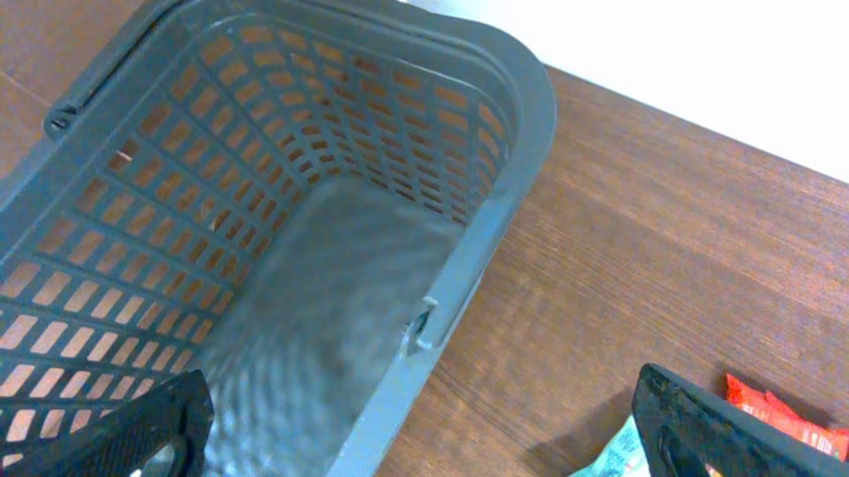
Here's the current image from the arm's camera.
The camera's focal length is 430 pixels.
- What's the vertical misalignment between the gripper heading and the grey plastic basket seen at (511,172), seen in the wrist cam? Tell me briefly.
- Estimate: 0.3 inches up.
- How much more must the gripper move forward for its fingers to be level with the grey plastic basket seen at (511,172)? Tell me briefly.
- About 5.3 inches along the axis.
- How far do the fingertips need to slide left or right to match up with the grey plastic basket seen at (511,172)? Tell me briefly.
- Maybe 1.7 inches right.
